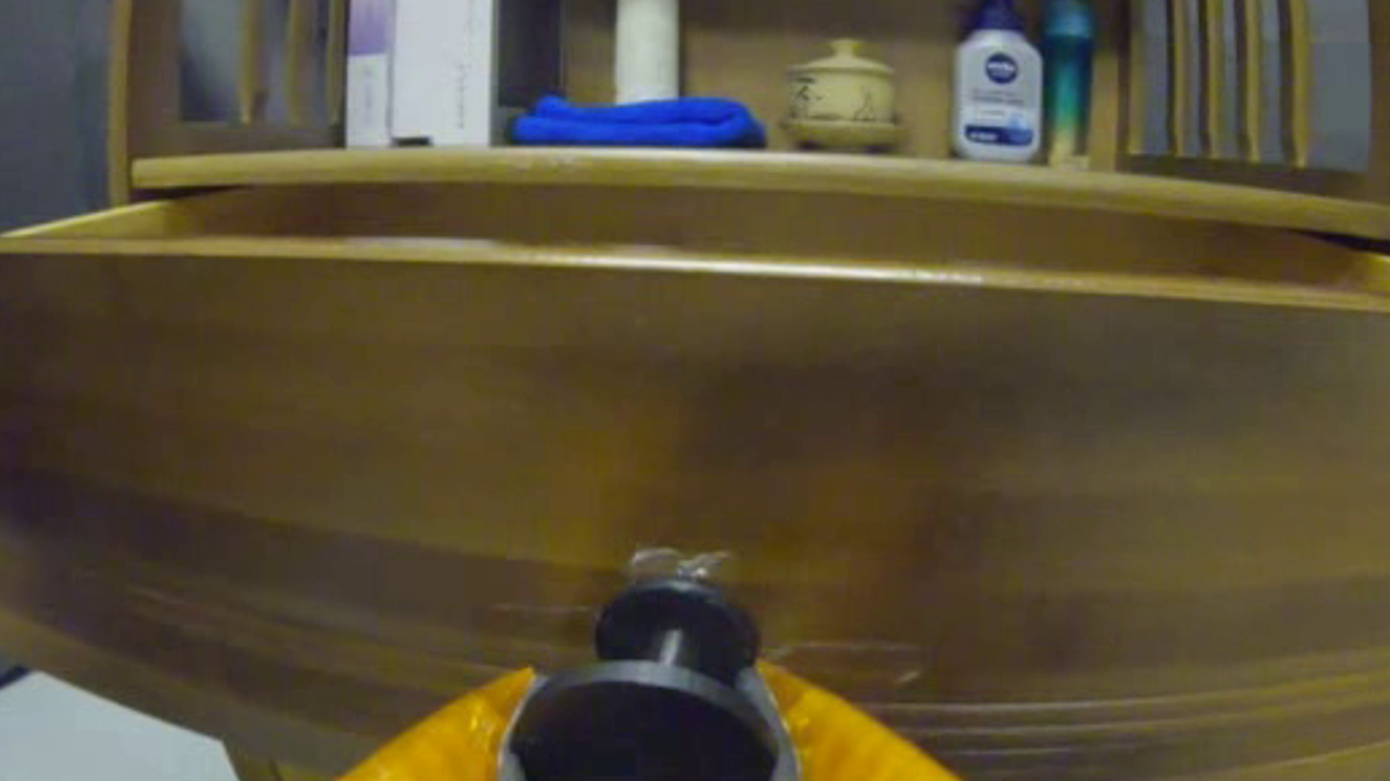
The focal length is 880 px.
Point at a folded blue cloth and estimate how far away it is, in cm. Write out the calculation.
Location: (637, 125)
Edge pixels: (518, 120), (763, 124)
Apparent size = sqrt((763 - 518)**2 + (124 - 120)**2) = 245 px
True size ~ 14.3 cm
Depth = focal length * true size / apparent size = 880 * 14.3 / 245 = 51.4 cm
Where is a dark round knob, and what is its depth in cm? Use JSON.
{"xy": [677, 620], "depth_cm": 12.9}
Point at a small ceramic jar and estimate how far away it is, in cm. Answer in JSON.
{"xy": [841, 98], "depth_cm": 54.7}
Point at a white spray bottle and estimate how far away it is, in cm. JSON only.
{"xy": [650, 14], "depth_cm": 57.0}
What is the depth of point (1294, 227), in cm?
27.5
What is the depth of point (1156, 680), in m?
0.14
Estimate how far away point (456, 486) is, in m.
0.15
